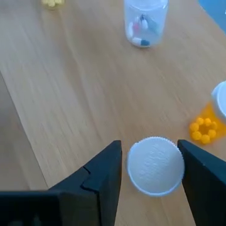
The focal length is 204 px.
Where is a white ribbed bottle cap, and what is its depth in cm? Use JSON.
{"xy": [155, 164], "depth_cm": 9.1}
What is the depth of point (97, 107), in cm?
16.9
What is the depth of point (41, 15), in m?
0.196
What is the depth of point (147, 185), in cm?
8.8
